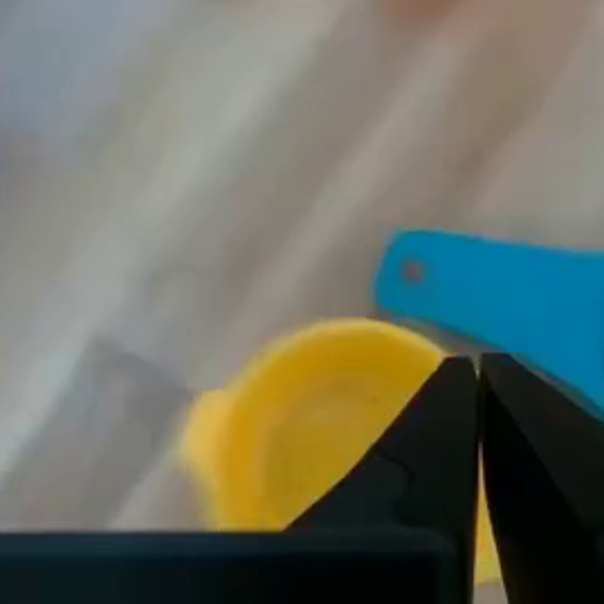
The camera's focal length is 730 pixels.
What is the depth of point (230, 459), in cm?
19.4
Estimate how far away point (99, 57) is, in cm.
26.1
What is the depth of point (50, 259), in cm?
23.8
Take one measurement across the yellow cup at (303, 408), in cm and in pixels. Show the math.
True span ≈ 6.6 cm
Edges: (204, 494), (397, 329)
Span in the image = √((397 − 204)² + (494 − 329)²) = 254 px
